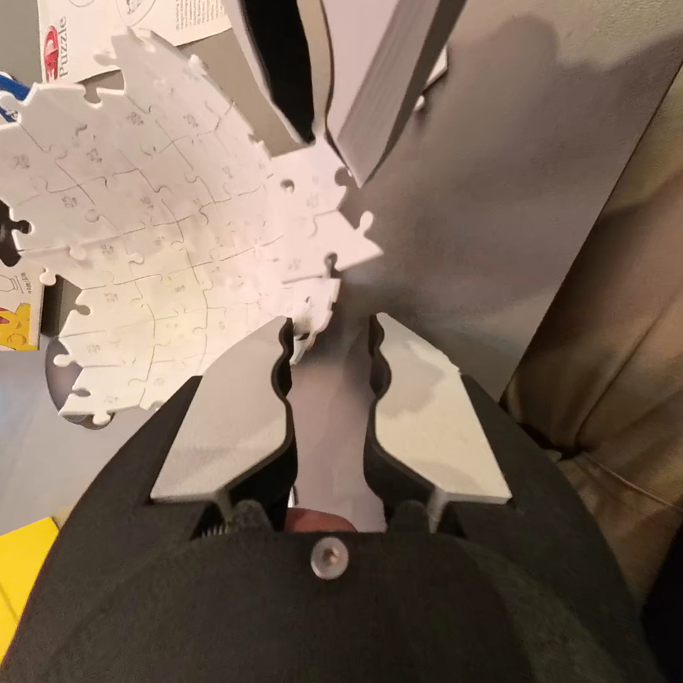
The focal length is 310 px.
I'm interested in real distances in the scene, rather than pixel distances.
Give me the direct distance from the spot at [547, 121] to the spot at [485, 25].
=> 4.4 centimetres
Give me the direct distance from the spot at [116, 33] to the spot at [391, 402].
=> 13.6 centimetres
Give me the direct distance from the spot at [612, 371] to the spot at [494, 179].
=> 9.9 centimetres
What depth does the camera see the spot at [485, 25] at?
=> 11.8 centimetres
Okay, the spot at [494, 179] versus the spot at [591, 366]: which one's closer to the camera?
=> The spot at [494, 179]
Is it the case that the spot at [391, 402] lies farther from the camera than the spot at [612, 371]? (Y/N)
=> N
